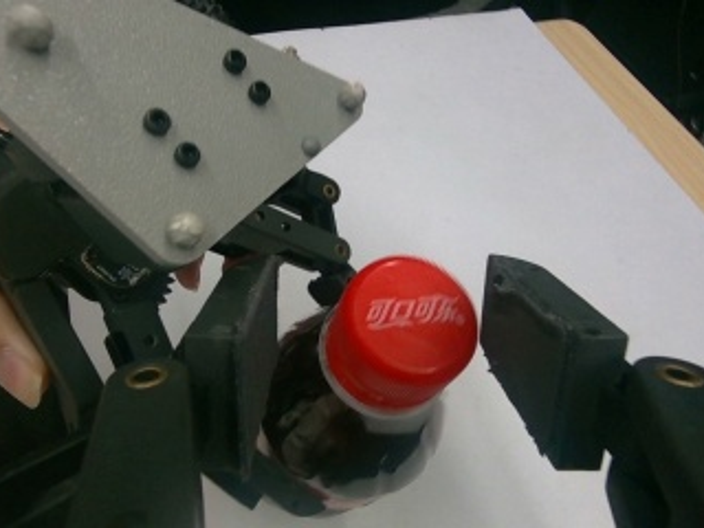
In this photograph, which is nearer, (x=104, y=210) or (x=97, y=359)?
(x=104, y=210)

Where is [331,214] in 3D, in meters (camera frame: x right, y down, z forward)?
(-0.008, -0.018, 0.179)

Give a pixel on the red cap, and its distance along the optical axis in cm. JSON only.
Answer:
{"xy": [401, 331], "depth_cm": 9.0}

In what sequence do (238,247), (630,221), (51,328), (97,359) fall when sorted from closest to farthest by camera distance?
1. (51,328)
2. (238,247)
3. (97,359)
4. (630,221)

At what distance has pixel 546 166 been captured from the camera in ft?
1.362

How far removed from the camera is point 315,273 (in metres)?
0.324

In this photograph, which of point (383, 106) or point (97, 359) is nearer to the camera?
point (97, 359)

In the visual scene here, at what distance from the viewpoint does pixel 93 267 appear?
0.321ft

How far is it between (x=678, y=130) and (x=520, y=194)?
0.239 m

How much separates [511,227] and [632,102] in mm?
264

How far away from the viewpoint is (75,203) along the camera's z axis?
88 mm

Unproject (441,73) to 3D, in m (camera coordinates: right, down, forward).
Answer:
(0.085, -0.183, 0.460)

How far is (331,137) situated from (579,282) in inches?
12.55

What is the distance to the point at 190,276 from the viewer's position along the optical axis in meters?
0.198

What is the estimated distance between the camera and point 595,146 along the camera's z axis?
17.26 inches

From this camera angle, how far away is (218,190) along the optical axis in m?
0.073

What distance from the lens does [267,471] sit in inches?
5.37

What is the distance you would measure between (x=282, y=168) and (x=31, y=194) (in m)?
0.053
